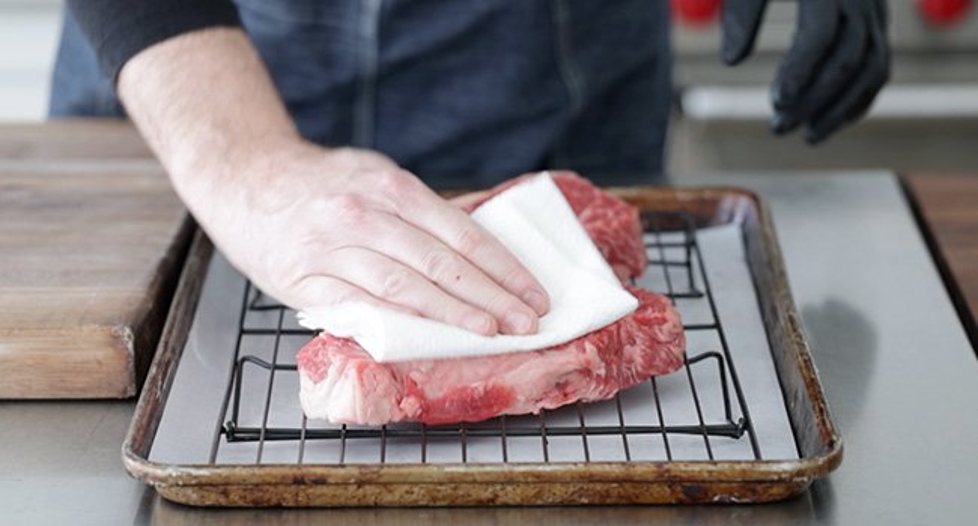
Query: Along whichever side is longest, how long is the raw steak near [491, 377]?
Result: 0.183 m
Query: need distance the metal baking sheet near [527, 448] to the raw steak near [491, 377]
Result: 0.038 m
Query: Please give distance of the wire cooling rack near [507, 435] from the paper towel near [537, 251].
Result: 0.120 m
